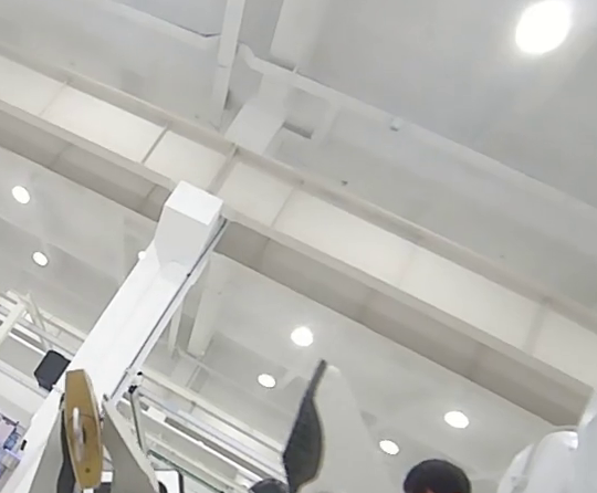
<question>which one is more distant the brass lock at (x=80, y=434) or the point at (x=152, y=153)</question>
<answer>The point at (x=152, y=153).</answer>
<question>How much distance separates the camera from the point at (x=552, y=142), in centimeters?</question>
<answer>Around 462.4 centimeters.</answer>
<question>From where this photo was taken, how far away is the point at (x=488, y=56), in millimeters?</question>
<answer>Around 4305 millimeters.</answer>
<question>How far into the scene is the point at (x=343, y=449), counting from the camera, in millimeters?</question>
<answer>Around 117 millimeters.</answer>
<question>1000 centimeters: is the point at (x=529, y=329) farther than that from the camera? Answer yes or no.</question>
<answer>No.</answer>
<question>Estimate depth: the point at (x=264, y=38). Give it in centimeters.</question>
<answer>Around 457.9 centimeters.</answer>
